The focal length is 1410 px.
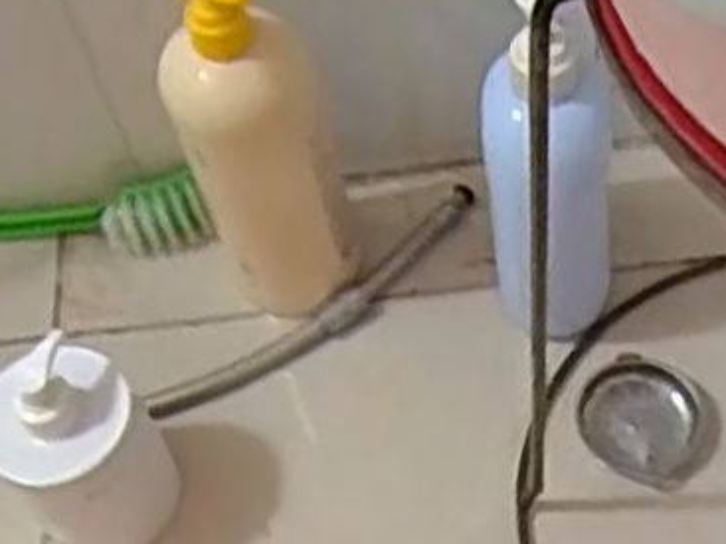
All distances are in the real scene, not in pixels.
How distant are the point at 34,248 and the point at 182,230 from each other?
10.7 centimetres

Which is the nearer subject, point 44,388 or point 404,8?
point 44,388

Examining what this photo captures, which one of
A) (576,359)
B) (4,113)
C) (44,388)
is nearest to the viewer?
(44,388)

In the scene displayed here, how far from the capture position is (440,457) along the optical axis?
83.7 cm

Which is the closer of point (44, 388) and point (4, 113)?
point (44, 388)

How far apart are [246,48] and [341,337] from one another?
0.692 feet

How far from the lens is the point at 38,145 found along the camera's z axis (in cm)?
95.9

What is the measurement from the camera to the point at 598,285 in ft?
2.881

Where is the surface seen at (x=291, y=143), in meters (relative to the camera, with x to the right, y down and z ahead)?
(-0.039, -0.071, 0.797)

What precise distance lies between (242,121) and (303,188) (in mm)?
63

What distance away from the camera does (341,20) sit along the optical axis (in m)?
0.868

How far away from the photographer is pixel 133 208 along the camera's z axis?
0.948 meters

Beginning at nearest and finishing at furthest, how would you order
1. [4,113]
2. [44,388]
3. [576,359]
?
[44,388]
[576,359]
[4,113]

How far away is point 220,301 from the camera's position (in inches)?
37.46

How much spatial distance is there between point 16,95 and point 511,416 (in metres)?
0.375

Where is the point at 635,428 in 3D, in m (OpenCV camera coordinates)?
(0.162, 0.093, 0.827)

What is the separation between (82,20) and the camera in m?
0.833

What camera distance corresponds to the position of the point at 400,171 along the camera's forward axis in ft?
3.078

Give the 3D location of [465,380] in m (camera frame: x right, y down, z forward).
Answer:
(0.063, 0.066, 0.855)

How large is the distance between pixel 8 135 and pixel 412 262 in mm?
275

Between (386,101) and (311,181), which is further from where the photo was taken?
(386,101)

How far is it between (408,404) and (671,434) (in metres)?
0.161

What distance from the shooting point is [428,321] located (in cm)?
89.6
